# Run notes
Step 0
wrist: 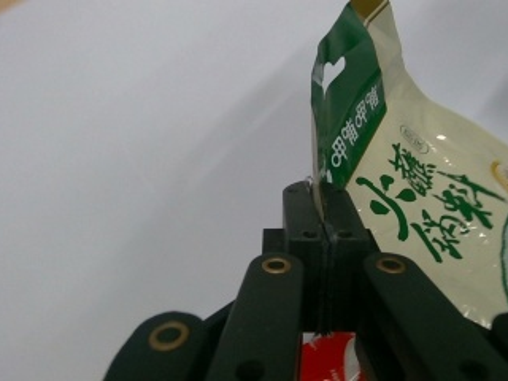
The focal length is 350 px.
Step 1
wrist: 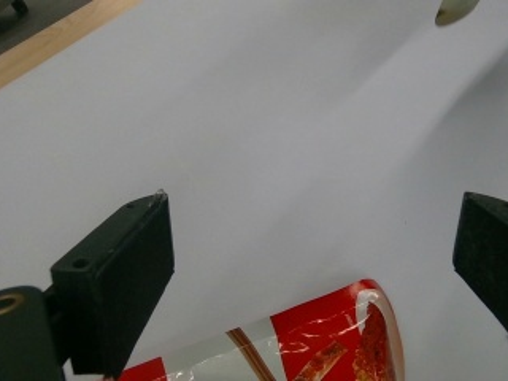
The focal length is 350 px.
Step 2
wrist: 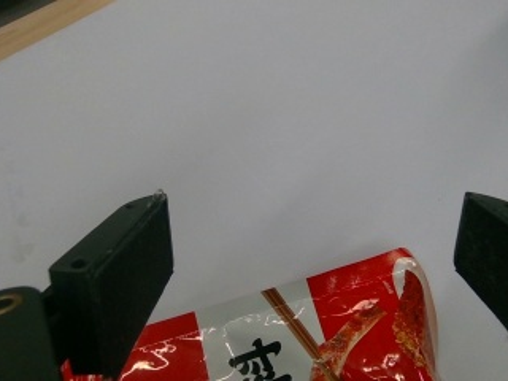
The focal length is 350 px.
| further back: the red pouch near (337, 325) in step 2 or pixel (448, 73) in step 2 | Pixel (448, 73) in step 2. |
